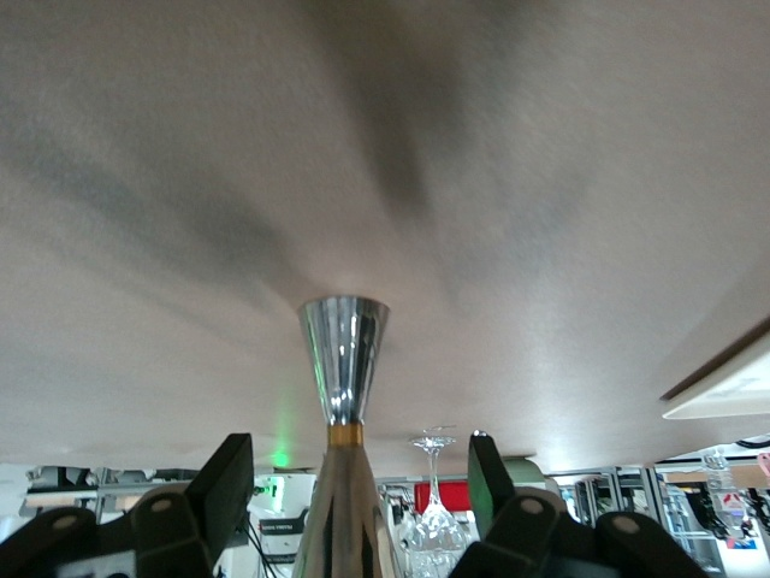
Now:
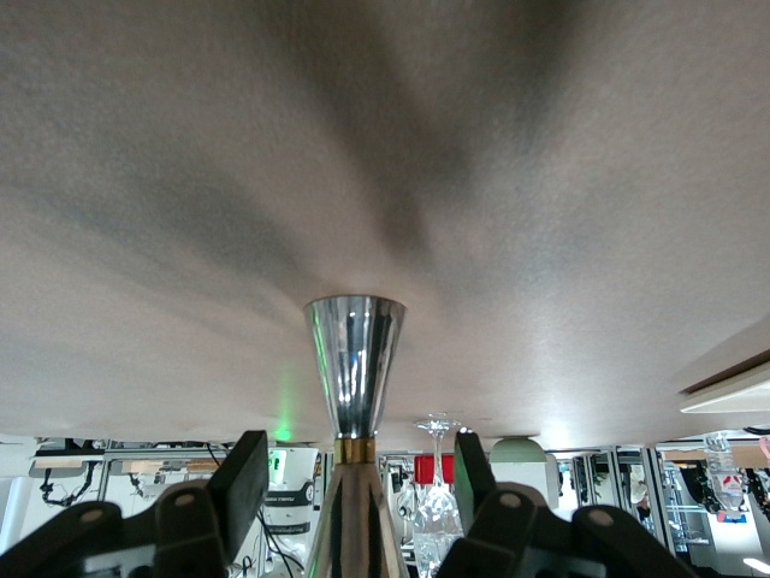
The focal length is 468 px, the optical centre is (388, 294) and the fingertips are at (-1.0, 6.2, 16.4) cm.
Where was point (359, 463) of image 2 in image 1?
[348, 446]
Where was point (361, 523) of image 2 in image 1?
[352, 504]
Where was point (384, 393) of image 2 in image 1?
[371, 384]
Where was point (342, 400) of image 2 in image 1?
[332, 390]
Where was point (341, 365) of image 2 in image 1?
[331, 358]
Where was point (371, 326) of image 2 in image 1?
[358, 321]
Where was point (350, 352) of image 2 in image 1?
[340, 345]
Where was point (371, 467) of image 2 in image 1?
[361, 453]
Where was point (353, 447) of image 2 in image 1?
[343, 432]
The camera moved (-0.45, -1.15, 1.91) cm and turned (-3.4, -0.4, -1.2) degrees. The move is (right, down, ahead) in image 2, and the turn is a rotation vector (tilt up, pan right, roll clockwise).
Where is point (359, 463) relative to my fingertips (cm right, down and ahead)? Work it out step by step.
In image 1: (348, 446)
Lens distortion: small
Without the rotation = (348, 446) rotated by (3.4, 0.4, 1.2) degrees = (349, 415)
Disparity in y = 415 − 463 = -48 px
Pixels from centre = 415 − 294 = 121 px
Depth = (focal length × move down − pixels from centre × move ahead) / disparity = (468 × (-1.15) − 121 × 1.91) / (-48) = (-538.2 − 231.11) / (-48) = -769.31 / (-48) = 16.0 cm
Right of the camera = (x − centre x) × depth / focal length = (359 − 388) × 16.0 / 468 = -1.0 cm
Down from the camera = (y − centre y) × depth / focal length = (463 − 294) × 16.0 / 468 = 5.8 cm
From the fingertips = (right, down, depth) − fingertips = (-1.0, 5.8, 16.0) − (-1.0, 6.2, 16.4) = (0.0, -0.4, -0.4) cm
Is that point where the fingertips would close? yes
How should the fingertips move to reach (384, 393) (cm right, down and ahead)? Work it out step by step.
In image 1: (371, 384)
Lens distortion: small
Without the rotation = (371, 384) rotated by (3.4, 0.4, 1.2) degrees = (373, 355)
Disparity in y = 355 − 393 = -38 px
Pixels from centre = 355 − 294 = 61 px
Depth = (focal length × move down − pixels from centre × move ahead) / disparity = (468 × (-1.15) − 61 × 1.91) / (-38) = (-538.2 − 116.51) / (-38) = -654.71 / (-38) = 17.2 cm
Right of the camera = (x − centre x) × depth / focal length = (384 − 388) × 17.2 / 468 = -0.1 cm
Down from the camera = (y − centre y) × depth / focal length = (393 − 294) × 17.2 / 468 = 3.6 cm
From the fingertips = (right, down, depth) − fingertips = (-0.1, 3.6, 17.2) − (-1.0, 6.2, 16.4) = (0.9, -2.6, 0.8) cm
Is that point where the fingertips would close? no
